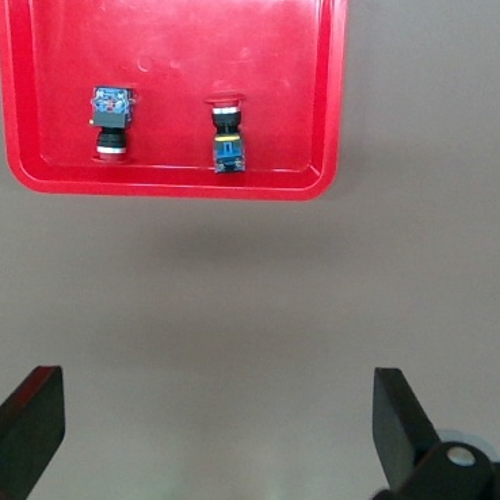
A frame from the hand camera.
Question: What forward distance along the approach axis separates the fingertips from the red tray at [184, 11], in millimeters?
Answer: 372

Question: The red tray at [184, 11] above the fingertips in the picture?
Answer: yes

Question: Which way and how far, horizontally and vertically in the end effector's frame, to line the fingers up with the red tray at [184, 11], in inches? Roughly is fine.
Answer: 2 to the left, then 8 up

